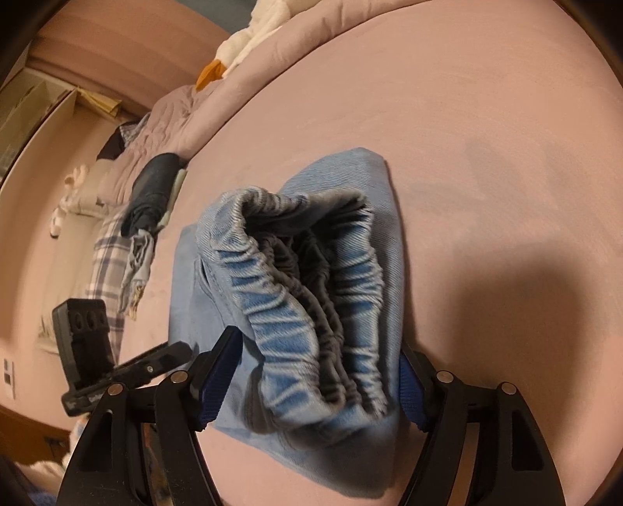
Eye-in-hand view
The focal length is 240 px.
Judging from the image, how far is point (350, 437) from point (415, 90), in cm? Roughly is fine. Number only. 22
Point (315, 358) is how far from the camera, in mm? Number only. 77
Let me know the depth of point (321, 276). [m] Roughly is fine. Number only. 0.10
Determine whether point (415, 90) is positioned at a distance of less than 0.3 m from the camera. yes
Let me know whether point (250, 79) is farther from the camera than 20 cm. yes
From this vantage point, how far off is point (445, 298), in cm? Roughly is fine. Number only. 9
